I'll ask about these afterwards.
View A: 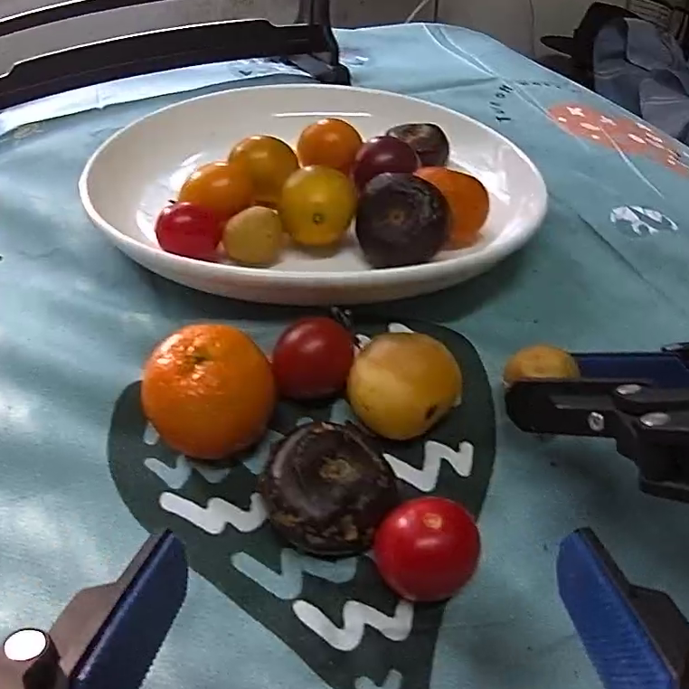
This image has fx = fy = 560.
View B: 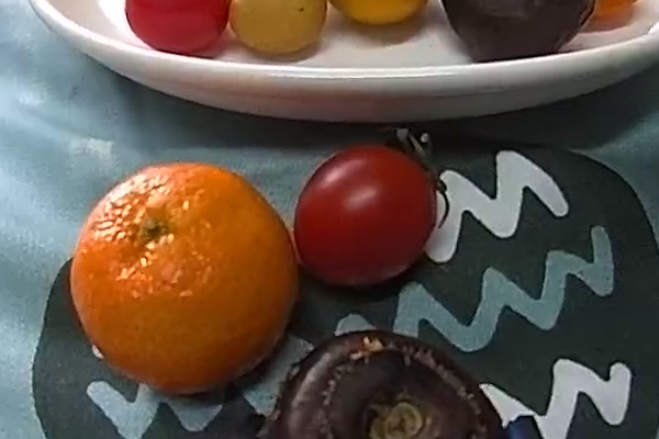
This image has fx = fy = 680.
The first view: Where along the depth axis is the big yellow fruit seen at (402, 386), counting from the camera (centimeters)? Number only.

18.3

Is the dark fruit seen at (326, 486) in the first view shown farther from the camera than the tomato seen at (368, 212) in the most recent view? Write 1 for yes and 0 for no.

1

